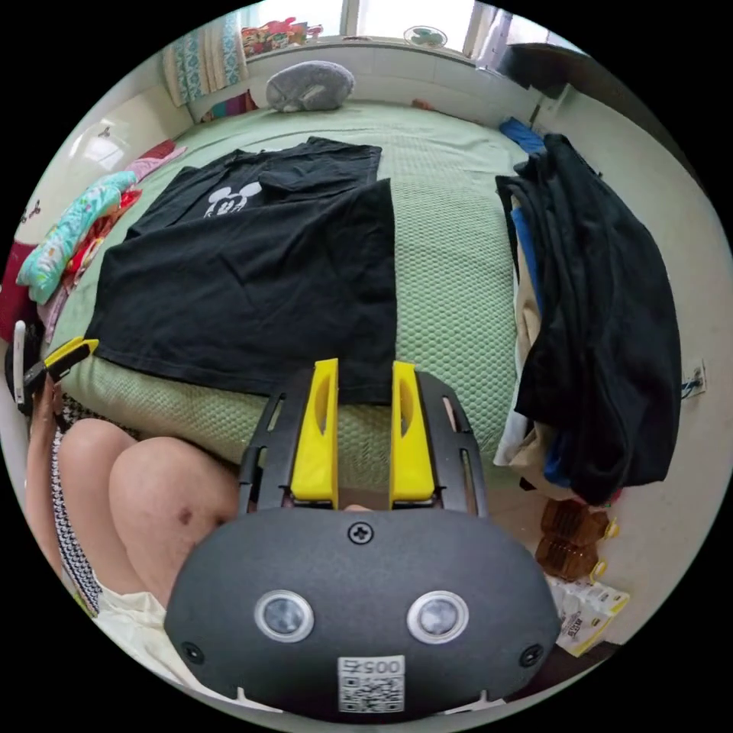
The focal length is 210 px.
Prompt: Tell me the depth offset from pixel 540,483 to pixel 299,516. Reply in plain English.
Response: About -3.3 inches.

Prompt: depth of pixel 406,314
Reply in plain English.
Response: 8.3 inches or so.

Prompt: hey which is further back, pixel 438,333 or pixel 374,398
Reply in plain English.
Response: Pixel 438,333, by depth.

